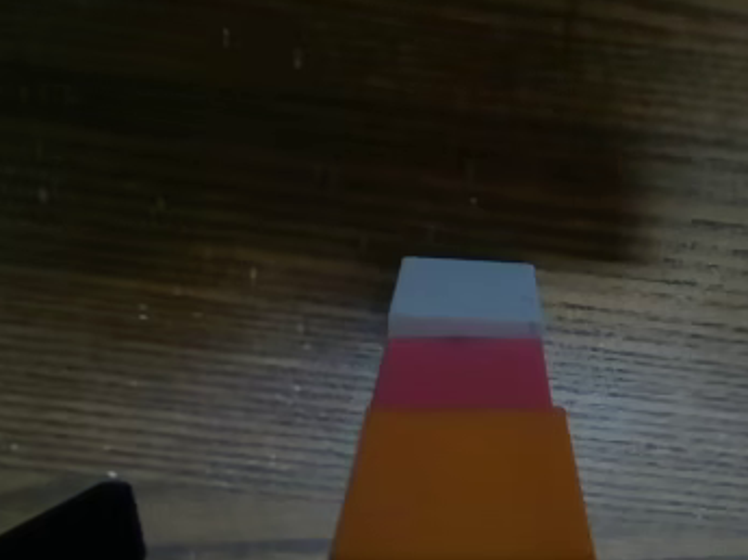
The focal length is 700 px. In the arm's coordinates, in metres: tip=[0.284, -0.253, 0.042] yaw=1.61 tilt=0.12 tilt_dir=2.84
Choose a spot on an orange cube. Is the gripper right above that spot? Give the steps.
Orange cube: pixel (462, 558)
Spot straight below the gripper: (467, 354)
Error right in the picture ≈ -0.001 m
Error up in the picture ≈ 0.019 m (measured parallel to the ground, though from here the point appears below the landing spot)
Picture right, in the arm's axes = (cos(yaw), sin(yaw)) = (cos(1.61), sin(1.61)) = (-0.039, 0.999)
Picture up, in the arm's axes = (-sin(yaw), cos(yaw)) = (-0.999, -0.039)
Move = error right × picture right + error up × picture up = -0.001 × (-0.039, 0.999) + 0.019 × (-0.999, -0.039) = (-0.019, -0.002) m
Target = tip + move = (0.284, -0.253) + (-0.019, -0.002) = (0.265, -0.255) m
Distance to move = √((-0.019)² + (-0.002)²) = 0.019 m
Lined up (within 0.02 m)? 0.019 < 0.02, so yes
